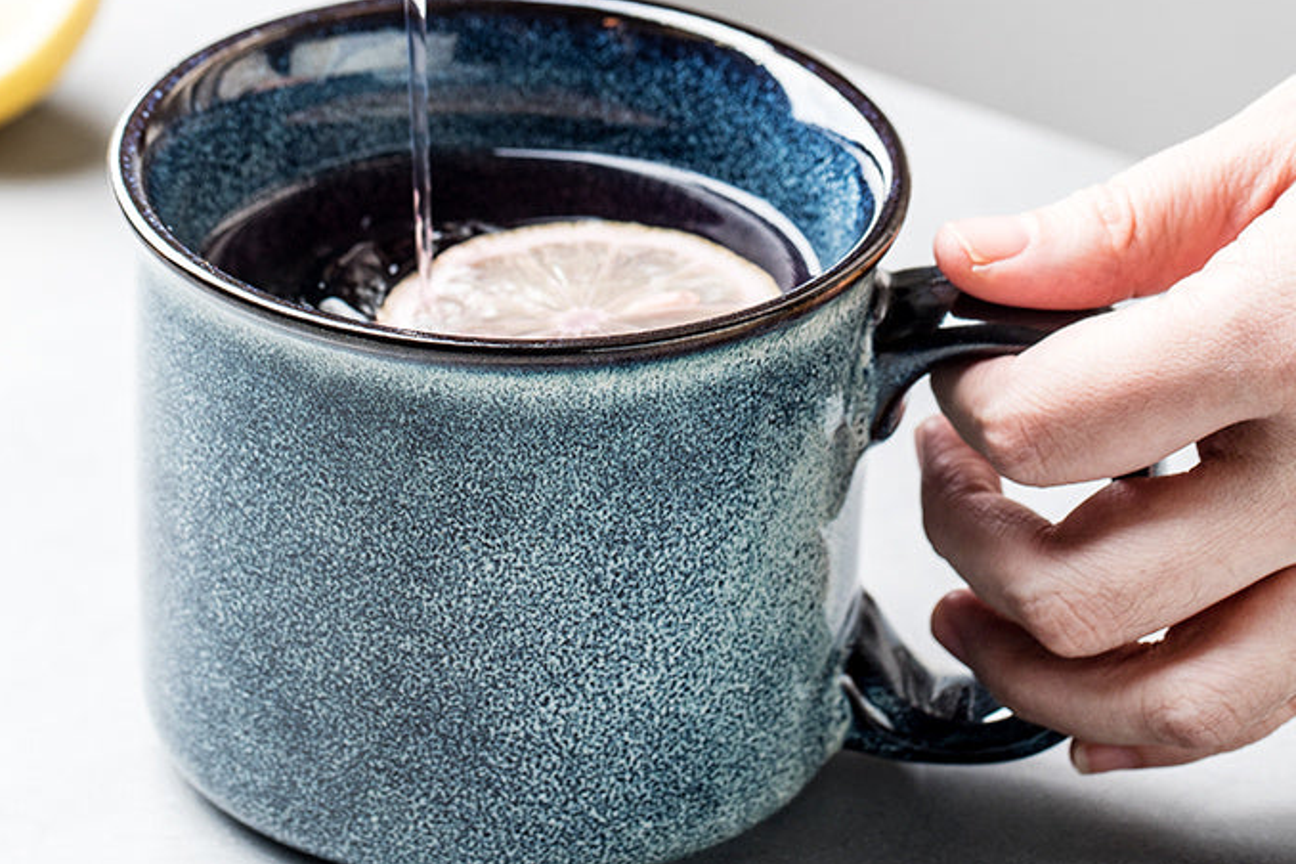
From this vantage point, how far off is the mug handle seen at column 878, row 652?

~40.8 cm

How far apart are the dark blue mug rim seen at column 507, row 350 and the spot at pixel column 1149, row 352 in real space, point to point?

~7.7 cm

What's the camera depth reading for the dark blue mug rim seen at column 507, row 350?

~35.6 cm

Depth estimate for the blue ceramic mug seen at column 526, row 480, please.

~36.3 cm

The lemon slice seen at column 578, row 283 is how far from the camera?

~43.2 cm

